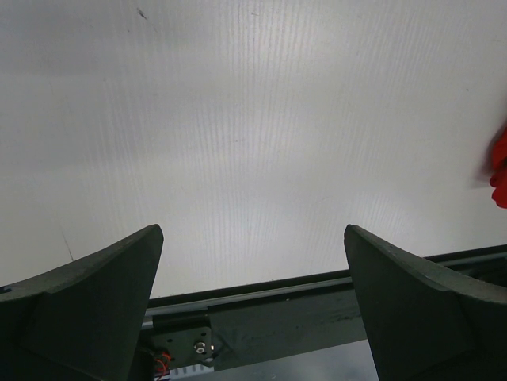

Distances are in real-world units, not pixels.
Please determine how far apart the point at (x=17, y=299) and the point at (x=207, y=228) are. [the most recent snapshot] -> About 236 millimetres.
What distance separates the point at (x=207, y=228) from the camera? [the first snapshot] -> About 299 millimetres.
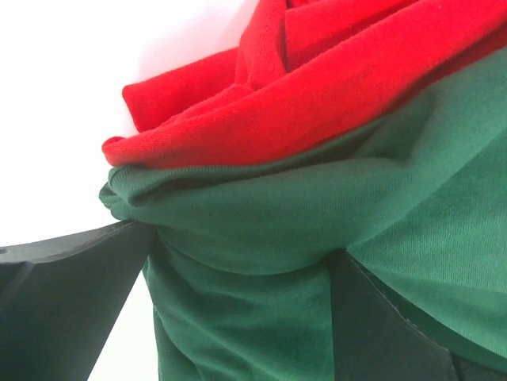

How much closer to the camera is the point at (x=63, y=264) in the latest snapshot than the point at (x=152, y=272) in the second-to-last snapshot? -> 55 millimetres.
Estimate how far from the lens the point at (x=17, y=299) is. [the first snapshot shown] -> About 62 millimetres.
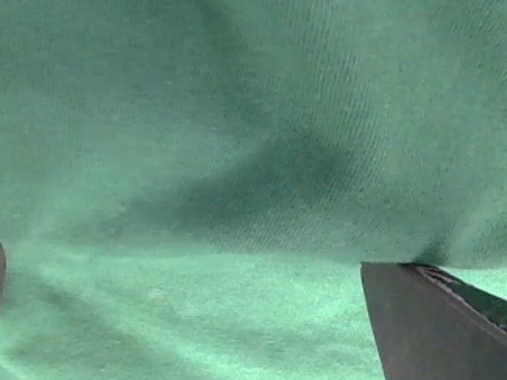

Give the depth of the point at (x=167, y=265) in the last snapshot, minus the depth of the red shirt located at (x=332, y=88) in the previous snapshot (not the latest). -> 36 millimetres.
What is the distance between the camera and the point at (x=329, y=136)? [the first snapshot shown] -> About 276 millimetres.
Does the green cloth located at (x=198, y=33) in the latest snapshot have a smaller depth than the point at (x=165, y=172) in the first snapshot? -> Yes.
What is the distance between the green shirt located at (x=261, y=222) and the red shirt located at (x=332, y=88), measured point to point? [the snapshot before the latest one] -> About 55 millimetres.
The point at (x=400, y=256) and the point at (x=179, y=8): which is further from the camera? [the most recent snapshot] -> The point at (x=400, y=256).
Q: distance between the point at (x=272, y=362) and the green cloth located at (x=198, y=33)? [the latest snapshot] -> About 95 millimetres.
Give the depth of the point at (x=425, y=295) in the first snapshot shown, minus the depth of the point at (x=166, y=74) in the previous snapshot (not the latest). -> -63 millimetres.
